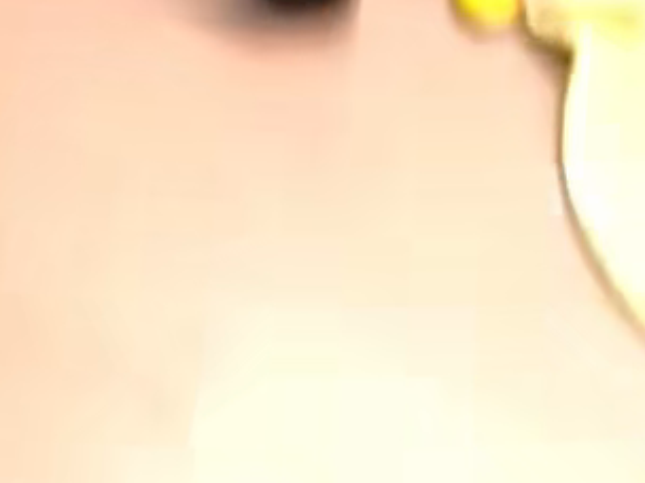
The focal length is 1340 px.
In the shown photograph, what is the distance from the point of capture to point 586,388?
403 mm

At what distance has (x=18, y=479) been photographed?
366 millimetres

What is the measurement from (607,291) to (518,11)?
120 mm

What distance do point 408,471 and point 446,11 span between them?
0.190m

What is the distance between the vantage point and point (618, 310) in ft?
1.370

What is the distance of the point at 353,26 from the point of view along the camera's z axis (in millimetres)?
495

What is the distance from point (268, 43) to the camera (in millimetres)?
488

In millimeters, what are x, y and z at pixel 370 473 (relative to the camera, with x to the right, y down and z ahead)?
(14, 66, 385)

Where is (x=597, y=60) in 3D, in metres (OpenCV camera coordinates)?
(0.095, -0.063, 0.462)

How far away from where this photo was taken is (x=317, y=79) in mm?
475

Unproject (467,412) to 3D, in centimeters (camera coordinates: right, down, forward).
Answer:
(4.3, 5.1, 39.9)

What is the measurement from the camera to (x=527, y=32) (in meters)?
0.485

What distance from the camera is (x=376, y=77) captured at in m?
0.479

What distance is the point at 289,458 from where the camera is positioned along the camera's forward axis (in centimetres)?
38.3
